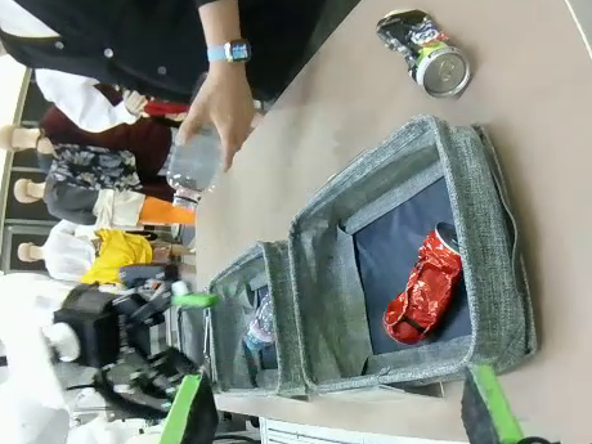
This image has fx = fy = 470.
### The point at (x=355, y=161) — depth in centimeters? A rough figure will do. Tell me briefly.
Roughly 48 cm.

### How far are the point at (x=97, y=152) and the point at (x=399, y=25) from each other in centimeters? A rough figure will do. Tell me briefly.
About 181 cm, straight-line.

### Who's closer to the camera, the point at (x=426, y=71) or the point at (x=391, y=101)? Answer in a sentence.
It looks like the point at (x=426, y=71) is nearer.

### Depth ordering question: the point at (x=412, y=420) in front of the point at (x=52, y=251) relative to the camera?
Yes

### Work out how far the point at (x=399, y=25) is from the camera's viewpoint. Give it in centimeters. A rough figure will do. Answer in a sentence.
The point at (x=399, y=25) sits about 49 cm away.

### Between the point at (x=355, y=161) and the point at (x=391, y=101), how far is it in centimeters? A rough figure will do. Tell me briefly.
~14 cm

